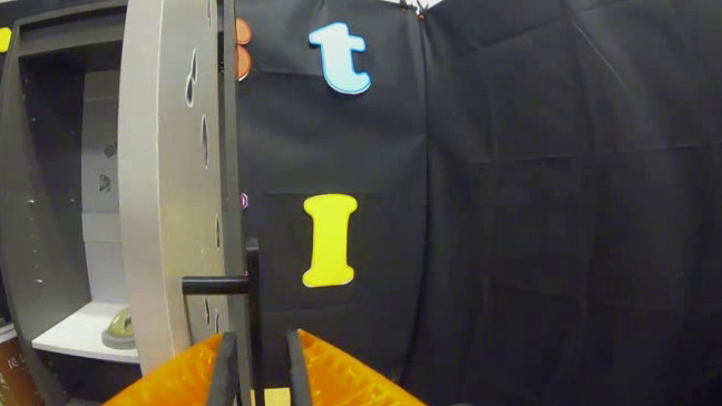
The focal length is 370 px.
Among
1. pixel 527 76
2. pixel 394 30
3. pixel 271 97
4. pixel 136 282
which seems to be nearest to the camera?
pixel 136 282

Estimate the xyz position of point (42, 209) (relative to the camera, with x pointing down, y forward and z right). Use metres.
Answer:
(0.026, 0.397, -0.490)

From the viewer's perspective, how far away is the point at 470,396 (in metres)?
1.001

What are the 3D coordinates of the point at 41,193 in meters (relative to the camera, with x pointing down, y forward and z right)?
(-0.003, 0.395, -0.492)

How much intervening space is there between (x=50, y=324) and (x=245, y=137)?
0.731 metres

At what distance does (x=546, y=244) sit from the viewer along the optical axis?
83.7cm

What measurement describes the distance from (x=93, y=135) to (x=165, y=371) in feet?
2.130

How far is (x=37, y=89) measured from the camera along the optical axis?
1.162 ft

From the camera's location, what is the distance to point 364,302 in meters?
1.173

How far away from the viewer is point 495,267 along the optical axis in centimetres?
98.8

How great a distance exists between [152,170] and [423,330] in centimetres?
129.7

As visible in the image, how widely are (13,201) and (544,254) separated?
3.611 ft

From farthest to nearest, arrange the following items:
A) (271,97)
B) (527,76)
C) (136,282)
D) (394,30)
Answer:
1. (394,30)
2. (271,97)
3. (527,76)
4. (136,282)

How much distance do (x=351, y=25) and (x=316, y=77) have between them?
0.882 ft

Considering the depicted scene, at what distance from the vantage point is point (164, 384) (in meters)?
0.095

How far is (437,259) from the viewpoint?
3.936 feet

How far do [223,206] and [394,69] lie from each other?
0.915 metres

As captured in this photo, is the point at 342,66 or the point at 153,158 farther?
the point at 342,66

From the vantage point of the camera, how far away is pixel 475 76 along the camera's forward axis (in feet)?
3.273

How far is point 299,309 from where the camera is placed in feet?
3.525

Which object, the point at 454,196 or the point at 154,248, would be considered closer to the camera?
the point at 154,248

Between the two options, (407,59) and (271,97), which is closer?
(271,97)

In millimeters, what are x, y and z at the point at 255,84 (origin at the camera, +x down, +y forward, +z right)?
(-379, 919, -285)
